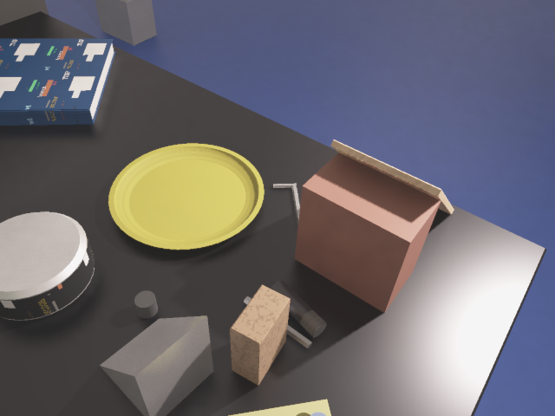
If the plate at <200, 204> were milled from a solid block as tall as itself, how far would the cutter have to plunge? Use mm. 8
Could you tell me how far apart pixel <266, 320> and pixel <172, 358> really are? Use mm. 61
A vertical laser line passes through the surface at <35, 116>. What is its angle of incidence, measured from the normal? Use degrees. 90
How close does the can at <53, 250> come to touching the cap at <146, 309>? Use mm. 45
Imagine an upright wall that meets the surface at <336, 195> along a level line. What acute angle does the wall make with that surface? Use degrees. 90
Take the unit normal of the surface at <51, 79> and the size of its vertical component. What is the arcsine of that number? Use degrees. 90
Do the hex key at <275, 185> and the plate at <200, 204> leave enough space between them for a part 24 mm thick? No.
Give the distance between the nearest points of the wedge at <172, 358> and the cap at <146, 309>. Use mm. 4
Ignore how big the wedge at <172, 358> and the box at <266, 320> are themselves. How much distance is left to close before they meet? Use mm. 13
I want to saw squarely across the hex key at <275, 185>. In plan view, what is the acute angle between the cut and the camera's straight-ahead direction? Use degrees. 85
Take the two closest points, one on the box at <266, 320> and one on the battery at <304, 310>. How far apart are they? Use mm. 16
